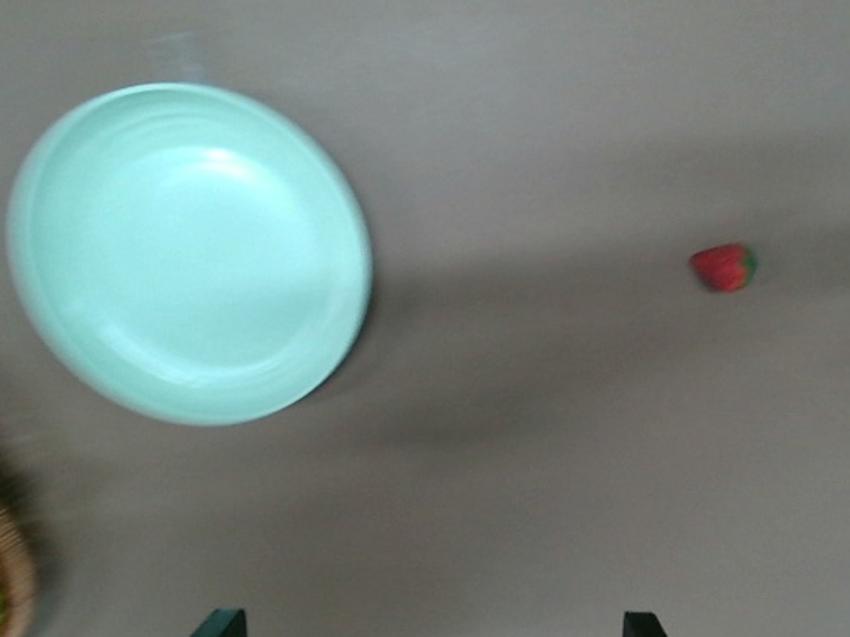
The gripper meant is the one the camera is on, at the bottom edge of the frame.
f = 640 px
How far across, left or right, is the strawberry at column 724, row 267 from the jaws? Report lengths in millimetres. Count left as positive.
-166
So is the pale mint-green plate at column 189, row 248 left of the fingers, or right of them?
left
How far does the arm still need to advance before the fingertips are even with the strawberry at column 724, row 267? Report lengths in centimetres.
24.5
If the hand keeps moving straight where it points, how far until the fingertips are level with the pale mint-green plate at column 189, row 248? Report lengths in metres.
0.234
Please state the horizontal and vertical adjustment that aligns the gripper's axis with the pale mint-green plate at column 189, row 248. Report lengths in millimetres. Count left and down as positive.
166, -126
